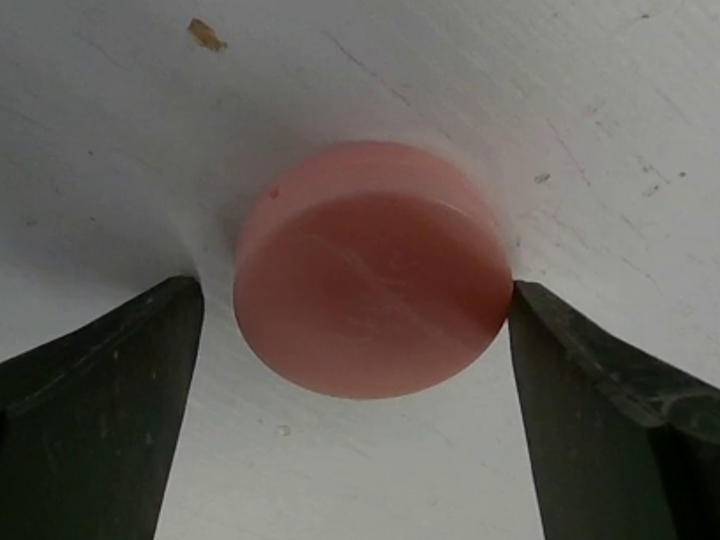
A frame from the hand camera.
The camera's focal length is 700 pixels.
- the pink disc at pixel (373,288) depth from viewpoint (millimeters): 135
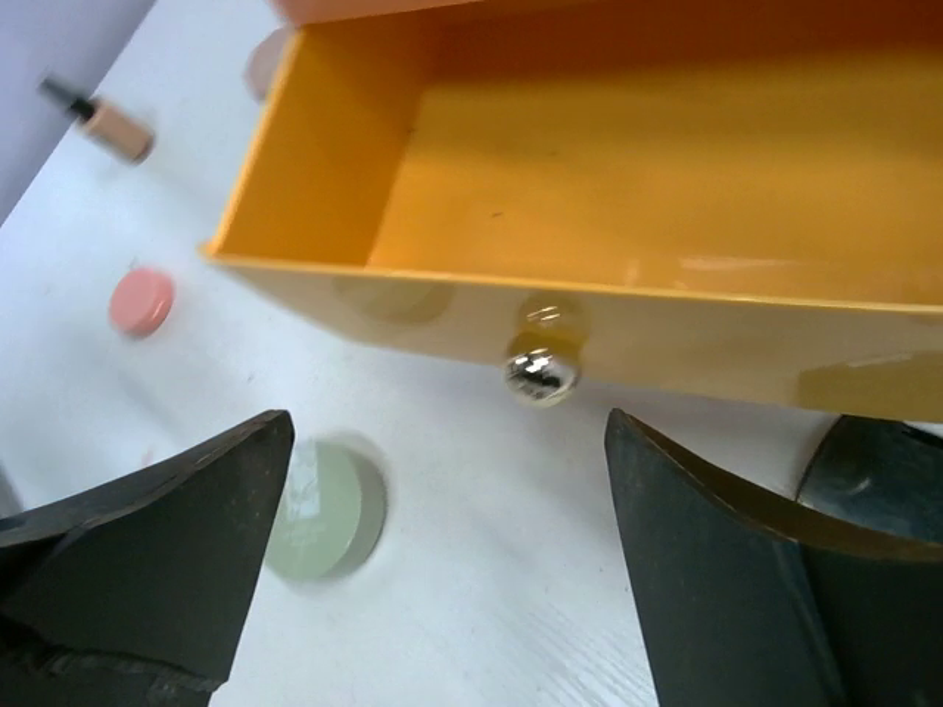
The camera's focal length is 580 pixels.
- the yellow drawer at pixel (682,195) depth from viewpoint (millimeters): 202
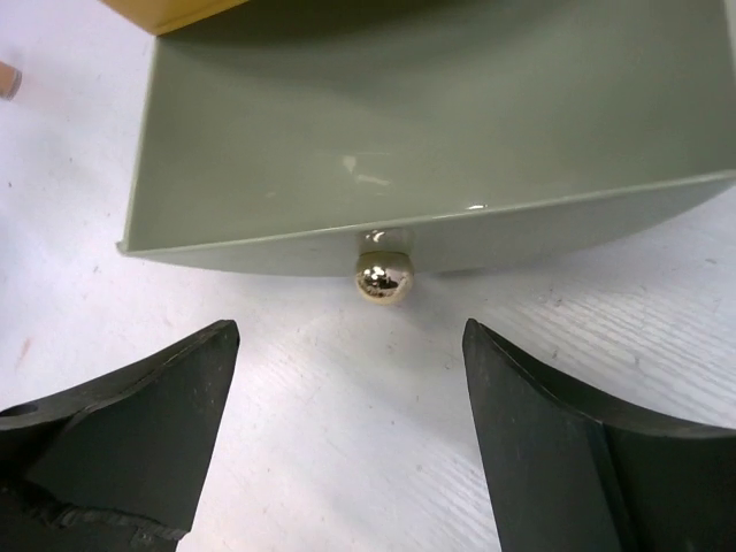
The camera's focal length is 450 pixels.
- the small shiny knob at pixel (384,275) depth from viewpoint (millimeters): 166
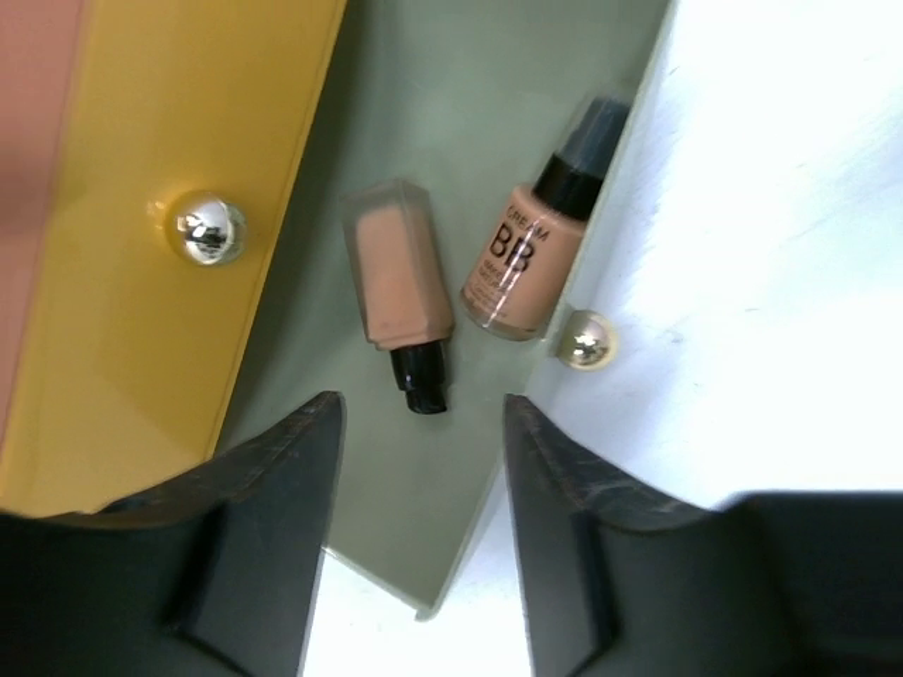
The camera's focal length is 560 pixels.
- the silver knob at pixel (205,226) depth from viewpoint (millimeters): 158
